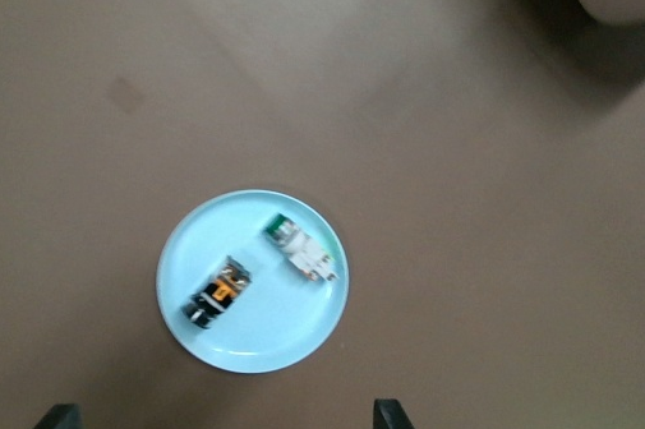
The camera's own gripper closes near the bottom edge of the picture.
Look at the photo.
Prompt: How much should the hand move up or down, in its own frame, to line up with the component seen at (304, 252)?
Response: up 1.1 centimeters

Prompt: Compute the distance between the fingertips and the blue plate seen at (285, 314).
Options: 34.1 centimeters | 142.2 centimeters | 290.3 centimeters | 69.7 centimeters
Response: 34.1 centimeters

Prompt: Would the hand remain short of the component seen at (304, 252) following a 10 centimeters forward move along its axis?
Options: No | Yes
Response: Yes

Prompt: For the next grasp on the component seen at (304, 252), shift left or shift right?
Options: left | right
Response: right

